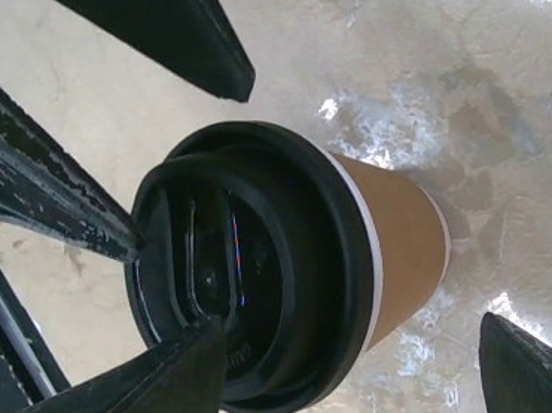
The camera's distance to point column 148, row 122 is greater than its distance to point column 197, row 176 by eighteen centimetres.
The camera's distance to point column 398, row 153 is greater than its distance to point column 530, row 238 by three centimetres.
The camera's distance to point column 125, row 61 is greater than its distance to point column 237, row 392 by nineteen centimetres.
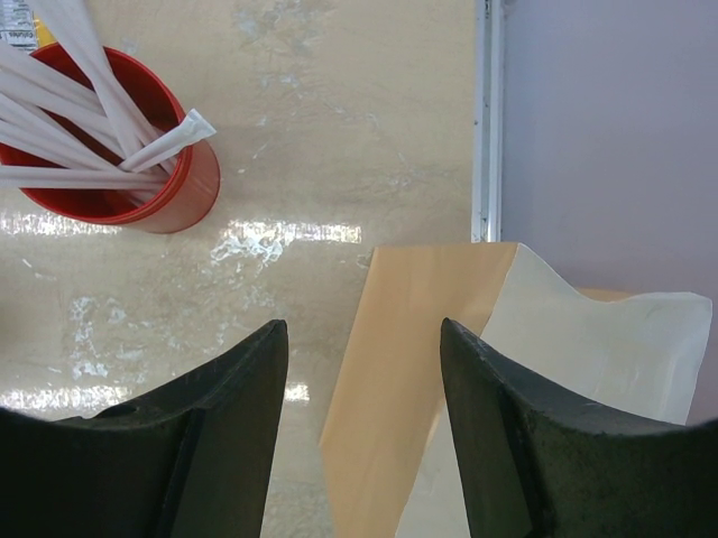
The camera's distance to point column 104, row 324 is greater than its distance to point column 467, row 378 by twenty-nine centimetres.
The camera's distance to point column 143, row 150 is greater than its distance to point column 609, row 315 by seven centimetres.
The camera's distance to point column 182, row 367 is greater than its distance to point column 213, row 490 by thirty-four centimetres.
